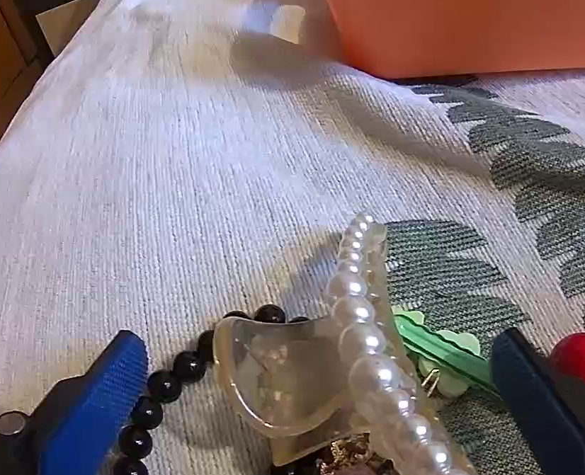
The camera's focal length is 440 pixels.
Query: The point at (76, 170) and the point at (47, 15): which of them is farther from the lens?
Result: The point at (47, 15).
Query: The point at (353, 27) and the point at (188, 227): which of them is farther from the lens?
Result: The point at (353, 27).
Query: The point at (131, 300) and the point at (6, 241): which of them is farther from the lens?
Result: The point at (6, 241).
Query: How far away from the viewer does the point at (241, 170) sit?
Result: 0.171 metres.
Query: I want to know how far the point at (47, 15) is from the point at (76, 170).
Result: 1.263 metres.
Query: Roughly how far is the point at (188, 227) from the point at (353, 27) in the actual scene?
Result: 0.118 metres.
